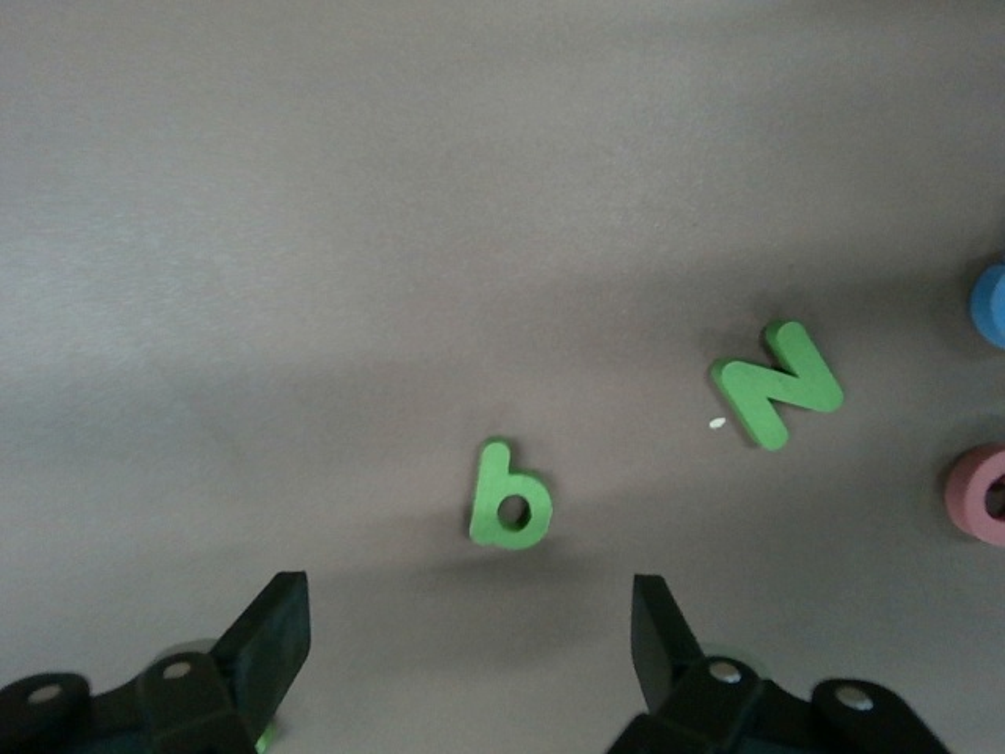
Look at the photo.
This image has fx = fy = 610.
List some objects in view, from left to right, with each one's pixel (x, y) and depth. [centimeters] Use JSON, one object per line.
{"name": "green letter b", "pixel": [495, 483], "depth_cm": 18.3}
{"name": "green letter n", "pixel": [806, 380], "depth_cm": 18.5}

